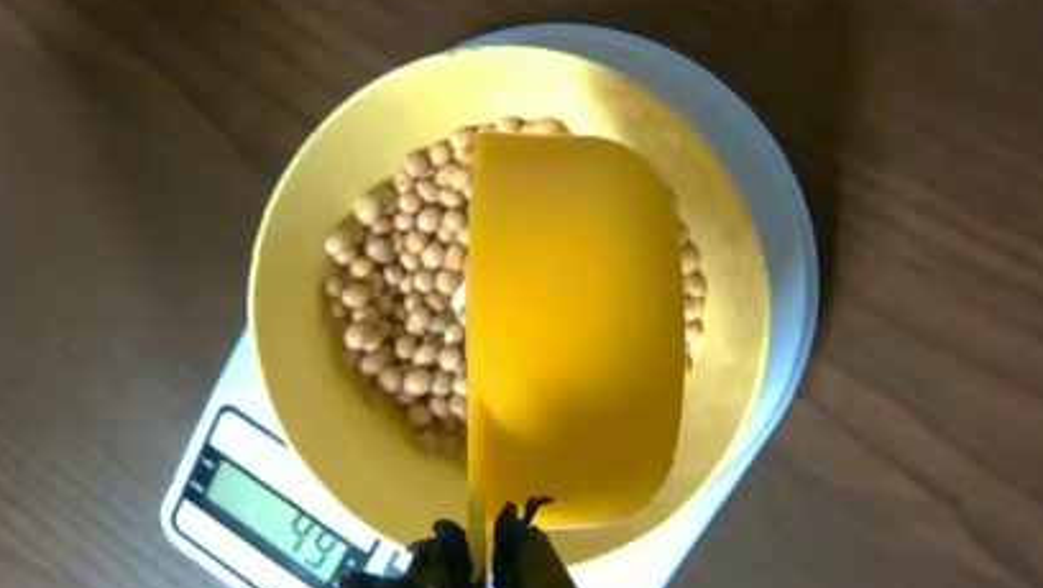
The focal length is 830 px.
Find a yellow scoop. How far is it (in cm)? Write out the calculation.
Location: (576, 233)
Edge pixels: (576, 139), (576, 525)
Apparent span = 525 - 139 = 386 px
Real span ~ 5.6 cm
Distance from the camera = focal length * real span / apparent span = 830 * 5.6 / 386 = 12.0 cm
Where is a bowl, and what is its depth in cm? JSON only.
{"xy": [394, 484], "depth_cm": 21.1}
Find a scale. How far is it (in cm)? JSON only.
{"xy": [251, 515], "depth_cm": 28.0}
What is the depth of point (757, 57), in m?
0.245
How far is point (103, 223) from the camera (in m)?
0.303
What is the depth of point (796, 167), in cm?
24.5
